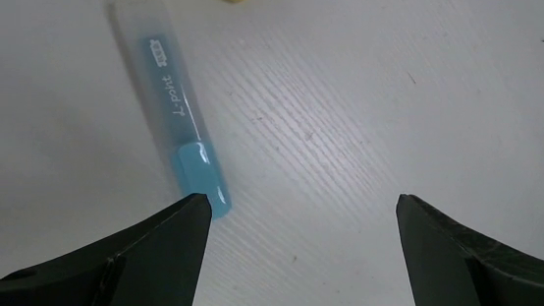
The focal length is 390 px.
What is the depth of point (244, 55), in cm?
21.4
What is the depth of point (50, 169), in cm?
18.0
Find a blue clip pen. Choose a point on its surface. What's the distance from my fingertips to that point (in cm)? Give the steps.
Where the fingertips would meet: at (301, 202), depth ~ 14.9 cm
Blue clip pen: at (142, 24), depth ~ 18.9 cm
Forward = object depth - fingertip depth = 18.9 - 14.9 = 4.0 cm
Right of the fingertips ~ -8.1 cm
Down from the fingertips ~ -8.4 cm
Distance = sqrt(forward**2 + right**2 + down**2) = sqrt(4.0**2 + (-8.1)**2 + (-8.4)**2) = 12.3 cm
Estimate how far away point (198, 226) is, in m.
0.14
